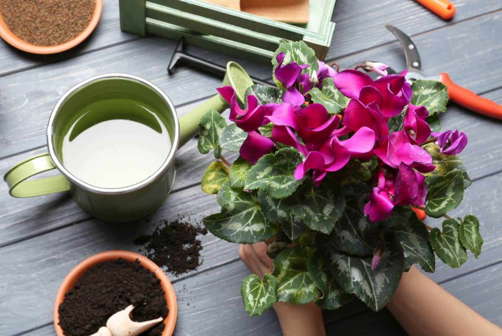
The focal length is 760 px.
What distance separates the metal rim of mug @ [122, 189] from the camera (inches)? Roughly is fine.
29 inches

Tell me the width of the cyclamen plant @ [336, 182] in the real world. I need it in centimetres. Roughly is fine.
24 centimetres

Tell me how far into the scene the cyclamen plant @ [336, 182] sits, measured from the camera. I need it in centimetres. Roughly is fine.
59 centimetres

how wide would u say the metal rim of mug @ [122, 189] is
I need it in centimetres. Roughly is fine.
12 centimetres

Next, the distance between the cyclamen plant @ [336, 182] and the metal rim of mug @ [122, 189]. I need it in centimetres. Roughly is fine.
24 centimetres

